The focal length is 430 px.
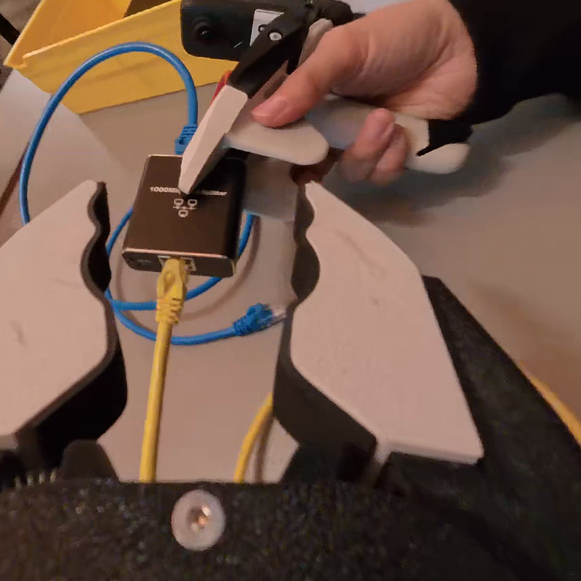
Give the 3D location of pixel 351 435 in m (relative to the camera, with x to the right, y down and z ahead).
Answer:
(0.008, 0.020, 0.071)

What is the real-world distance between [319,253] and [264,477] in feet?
0.665

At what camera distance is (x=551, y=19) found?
8.96 inches

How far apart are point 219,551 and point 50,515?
19 mm

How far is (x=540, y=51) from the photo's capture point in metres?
0.234

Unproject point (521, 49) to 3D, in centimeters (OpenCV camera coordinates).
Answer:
(11.3, -12.5, 23.2)

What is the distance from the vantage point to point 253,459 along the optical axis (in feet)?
0.891

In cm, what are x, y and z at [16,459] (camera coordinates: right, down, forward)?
(-3.9, 2.3, 5.9)

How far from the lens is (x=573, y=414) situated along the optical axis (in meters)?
0.237

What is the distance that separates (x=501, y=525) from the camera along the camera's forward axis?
0.064m

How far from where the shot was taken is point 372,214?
0.305 metres

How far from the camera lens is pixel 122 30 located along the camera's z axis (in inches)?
13.58

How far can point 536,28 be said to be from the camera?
229 millimetres

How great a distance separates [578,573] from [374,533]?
0.076 ft

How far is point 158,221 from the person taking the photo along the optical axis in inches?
7.57
